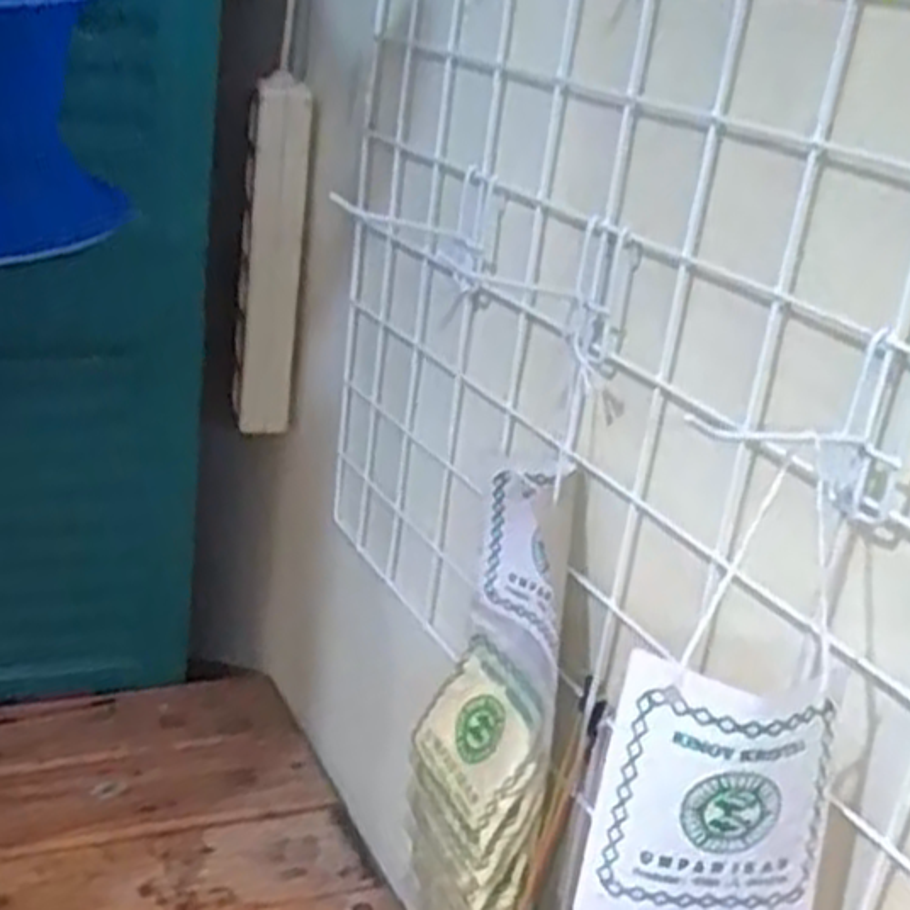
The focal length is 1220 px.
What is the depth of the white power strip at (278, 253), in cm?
103.9
